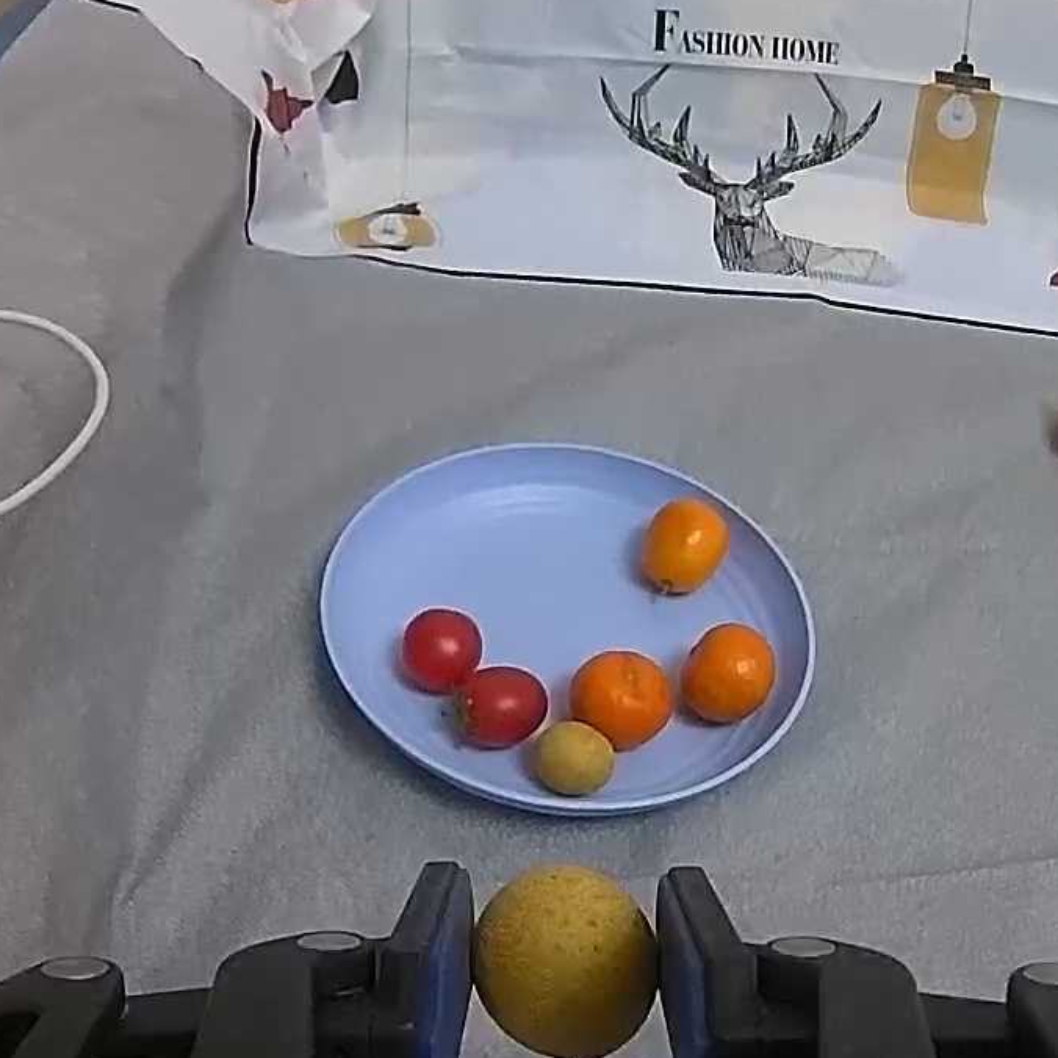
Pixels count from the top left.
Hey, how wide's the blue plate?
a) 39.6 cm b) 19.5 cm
b
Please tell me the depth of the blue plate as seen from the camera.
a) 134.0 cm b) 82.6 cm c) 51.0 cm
c
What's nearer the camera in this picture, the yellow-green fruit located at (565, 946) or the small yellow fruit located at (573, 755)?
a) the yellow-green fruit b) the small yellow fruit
a
